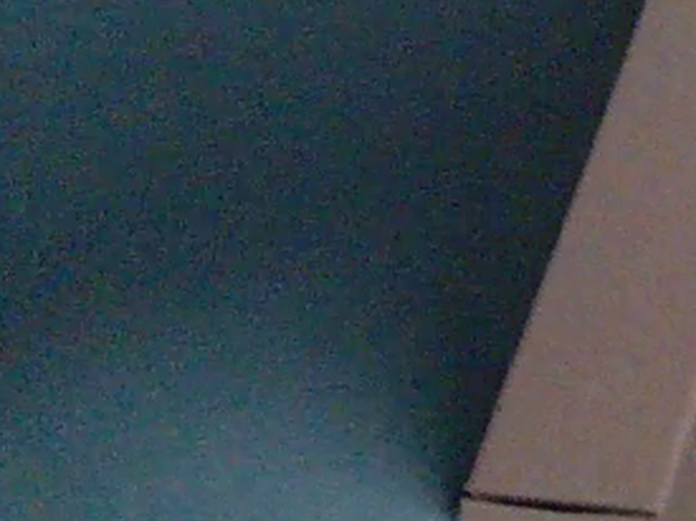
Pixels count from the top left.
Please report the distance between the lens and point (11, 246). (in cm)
20.3 centimeters.
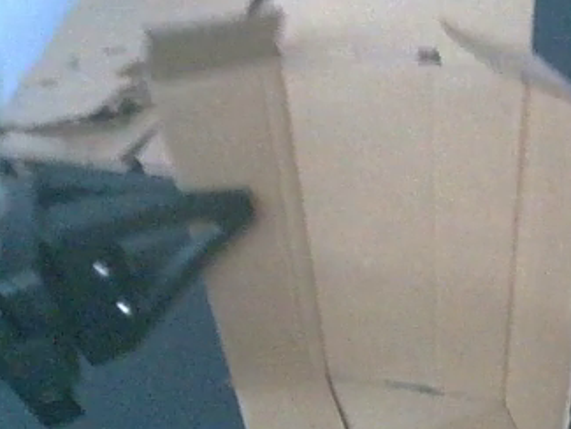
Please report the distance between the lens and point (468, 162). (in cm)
24.9 centimeters.
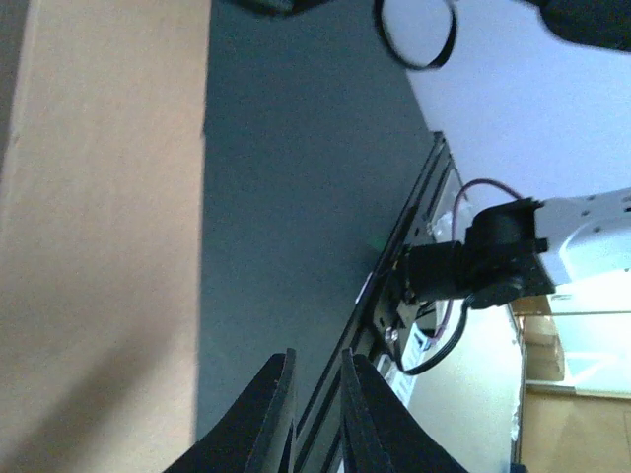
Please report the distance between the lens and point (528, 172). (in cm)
63.5 centimeters.
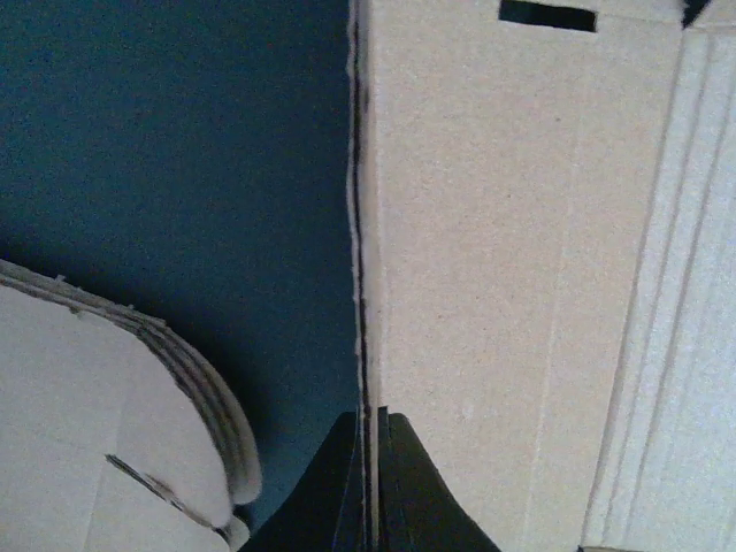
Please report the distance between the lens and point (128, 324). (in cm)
14.4 centimeters.
